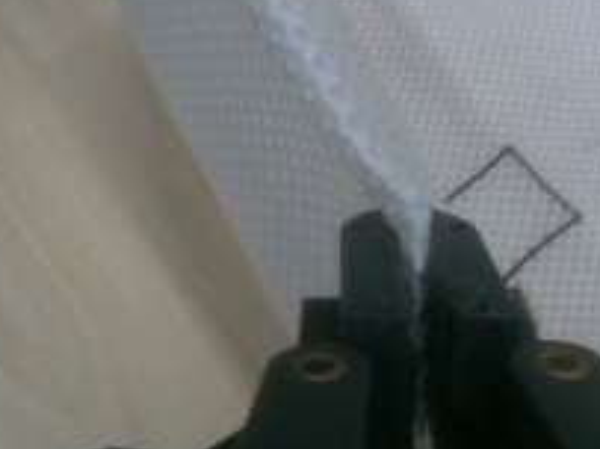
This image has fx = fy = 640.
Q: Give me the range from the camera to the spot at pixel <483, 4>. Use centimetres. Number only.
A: 23.1
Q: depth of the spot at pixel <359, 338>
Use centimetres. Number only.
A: 7.6
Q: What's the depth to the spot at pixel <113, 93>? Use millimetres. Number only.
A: 227
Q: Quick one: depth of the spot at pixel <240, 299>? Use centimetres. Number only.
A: 20.1
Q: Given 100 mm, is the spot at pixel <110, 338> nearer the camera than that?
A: No
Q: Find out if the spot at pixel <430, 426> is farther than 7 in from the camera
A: No
